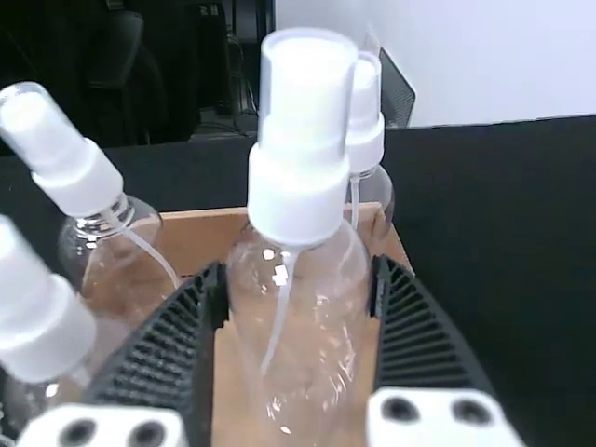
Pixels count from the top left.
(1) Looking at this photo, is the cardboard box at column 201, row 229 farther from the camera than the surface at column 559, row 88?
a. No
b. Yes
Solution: a
